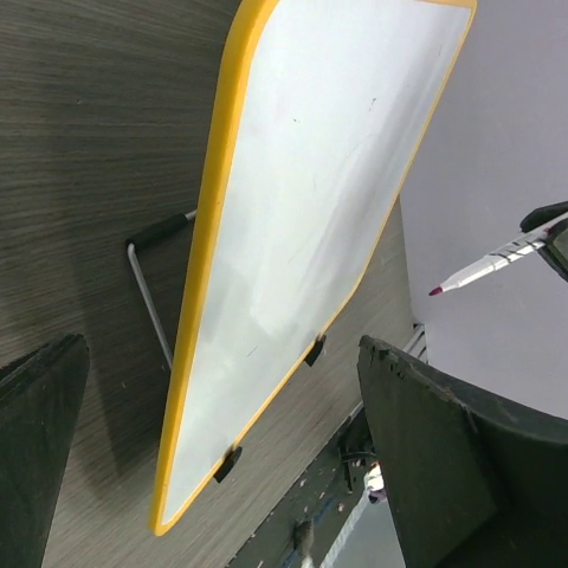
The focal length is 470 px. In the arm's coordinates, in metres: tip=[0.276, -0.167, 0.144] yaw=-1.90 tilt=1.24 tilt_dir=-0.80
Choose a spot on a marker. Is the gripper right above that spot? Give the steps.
Marker: at (527, 243)
Going straight down, the gripper lands at: (176, 343)
Offset right in the picture: about 0.169 m
Offset up in the picture: about 0.052 m
Picture right, in the arm's axes = (cos(yaw), sin(yaw)) = (cos(-1.90), sin(-1.90)) = (-0.323, -0.946)
Picture up, in the arm's axes = (-sin(yaw), cos(yaw)) = (0.946, -0.323)
Move = offset right * picture right + offset up * picture up = 0.169 * (-0.323, -0.946) + 0.052 * (0.946, -0.323) = (-0.005, -0.177) m
Goal = tip + move = (0.276, -0.167) + (-0.005, -0.177) = (0.271, -0.344) m
Length of the move = sqrt((-0.005)^2 + (-0.177)^2) = 0.177 m
Lined up (within 0.02 m)? 0.177 >= 0.02, so no
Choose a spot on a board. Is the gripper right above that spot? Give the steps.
Board: at (331, 83)
Going straight down, the gripper lands at: (176, 343)
Offset right in the picture: about 0.031 m
Offset up in the picture: about 0.095 m
Picture right, in the arm's axes = (cos(yaw), sin(yaw)) = (cos(-1.90), sin(-1.90)) = (-0.323, -0.946)
Picture up, in the arm's axes = (-sin(yaw), cos(yaw)) = (0.946, -0.323)
Move = offset right * picture right + offset up * picture up = 0.031 * (-0.323, -0.946) + 0.095 * (0.946, -0.323) = (0.080, -0.060) m
Goal = tip + move = (0.276, -0.167) + (0.080, -0.060) = (0.356, -0.227) m
Length of the move = sqrt(0.080^2 + (-0.060)^2) = 0.100 m
Lined up (within 0.02 m)? 0.100 >= 0.02, so no
